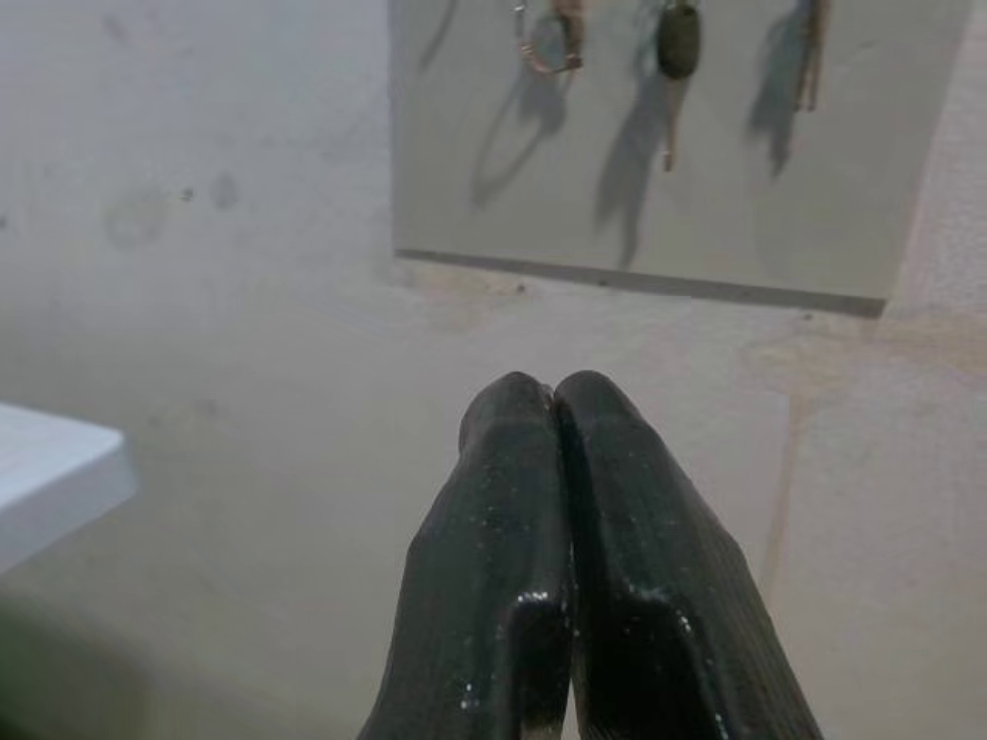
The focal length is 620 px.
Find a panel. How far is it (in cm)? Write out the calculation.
Location: (679, 171)
Edges: (392, 158), (926, 158)
Span in pixels = 926 − 392 = 534 px
Real span ≈ 29.3 cm
Distance = focal length × real span ÷ span in pixels = 620 × 29.3 ÷ 534 = 34.0 cm
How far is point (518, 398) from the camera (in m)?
0.084
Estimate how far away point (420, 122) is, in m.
0.387
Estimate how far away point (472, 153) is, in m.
0.380
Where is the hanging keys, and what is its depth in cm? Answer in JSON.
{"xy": [673, 45], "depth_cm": 30.4}
